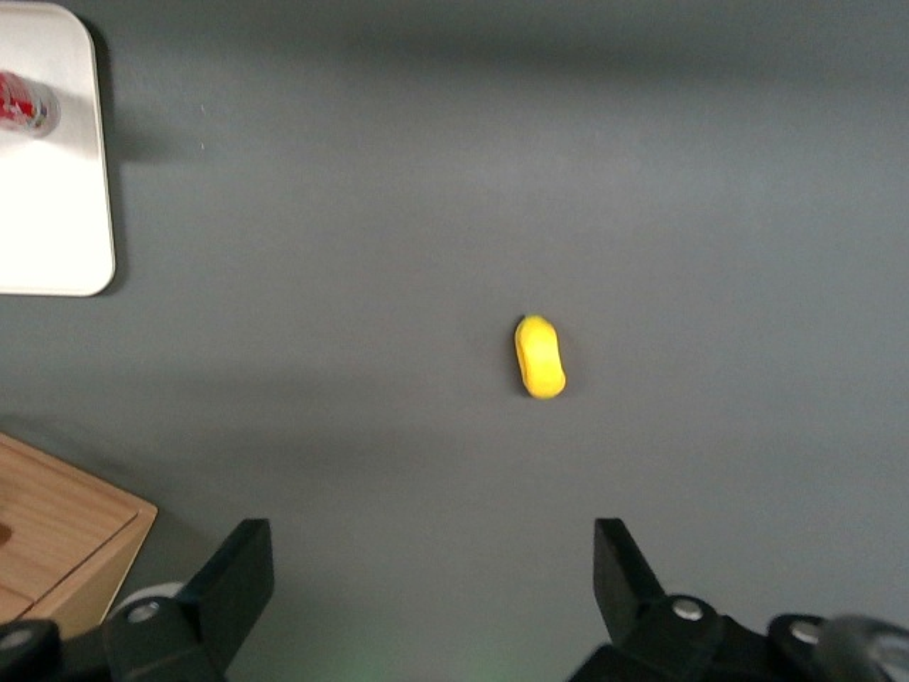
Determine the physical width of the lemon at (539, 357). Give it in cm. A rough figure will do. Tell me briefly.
The estimated width of the lemon at (539, 357) is 4cm.
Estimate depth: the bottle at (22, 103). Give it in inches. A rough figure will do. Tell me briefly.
The camera is separated from the bottle at (22, 103) by 19in.
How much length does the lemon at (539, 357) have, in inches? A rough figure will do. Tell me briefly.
The estimate for the length of the lemon at (539, 357) is 3in.
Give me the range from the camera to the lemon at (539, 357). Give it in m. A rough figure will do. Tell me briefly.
The lemon at (539, 357) appears at a camera distance of 0.54m.
